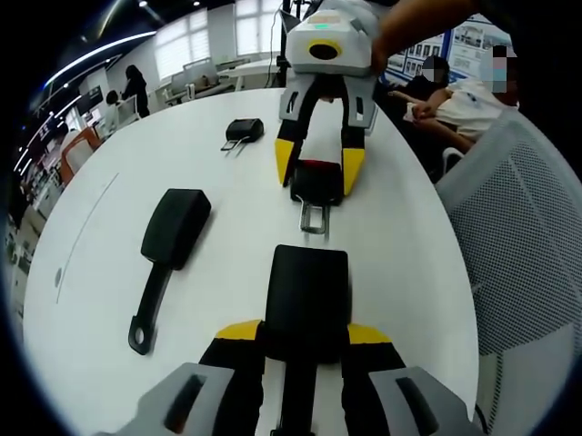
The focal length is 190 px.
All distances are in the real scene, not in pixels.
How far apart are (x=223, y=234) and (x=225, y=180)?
3.14 inches

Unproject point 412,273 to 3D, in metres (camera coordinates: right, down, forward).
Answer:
(0.096, 0.032, 0.146)

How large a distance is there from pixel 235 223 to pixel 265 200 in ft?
0.13

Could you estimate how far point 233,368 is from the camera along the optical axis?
0.06 metres

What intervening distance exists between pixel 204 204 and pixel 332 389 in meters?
0.18

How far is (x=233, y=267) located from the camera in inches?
5.78

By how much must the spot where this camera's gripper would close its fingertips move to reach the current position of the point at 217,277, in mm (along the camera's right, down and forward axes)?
(-70, -26, 25)

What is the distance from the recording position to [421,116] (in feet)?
2.09

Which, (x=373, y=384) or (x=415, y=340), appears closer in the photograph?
(x=373, y=384)

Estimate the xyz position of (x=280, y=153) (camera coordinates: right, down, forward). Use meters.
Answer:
(-0.021, -0.084, 0.184)

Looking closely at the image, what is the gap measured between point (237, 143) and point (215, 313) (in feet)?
0.76

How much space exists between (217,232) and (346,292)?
0.12 metres

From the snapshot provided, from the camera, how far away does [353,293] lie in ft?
0.45

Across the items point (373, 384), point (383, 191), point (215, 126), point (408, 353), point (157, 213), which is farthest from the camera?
point (215, 126)

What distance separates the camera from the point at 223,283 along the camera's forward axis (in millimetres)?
138

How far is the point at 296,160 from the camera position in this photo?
0.626 feet

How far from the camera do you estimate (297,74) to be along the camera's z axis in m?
0.15

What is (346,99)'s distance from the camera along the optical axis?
0.16m

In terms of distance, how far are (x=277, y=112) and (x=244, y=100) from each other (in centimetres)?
17.2

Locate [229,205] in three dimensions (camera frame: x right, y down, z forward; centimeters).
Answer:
(-7.2, -3.1, 18.4)

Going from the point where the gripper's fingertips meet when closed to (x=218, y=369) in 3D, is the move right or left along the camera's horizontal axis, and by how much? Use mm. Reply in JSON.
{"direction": "left", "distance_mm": 37}

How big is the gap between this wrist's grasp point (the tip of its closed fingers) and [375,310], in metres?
0.05

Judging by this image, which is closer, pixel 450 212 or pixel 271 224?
pixel 271 224

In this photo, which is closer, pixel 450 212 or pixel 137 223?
pixel 137 223

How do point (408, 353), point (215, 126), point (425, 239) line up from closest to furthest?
point (408, 353), point (425, 239), point (215, 126)

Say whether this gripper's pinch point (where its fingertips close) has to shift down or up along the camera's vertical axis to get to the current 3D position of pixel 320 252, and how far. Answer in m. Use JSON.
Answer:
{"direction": "up", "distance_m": 0.049}

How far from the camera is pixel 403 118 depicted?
2.610ft
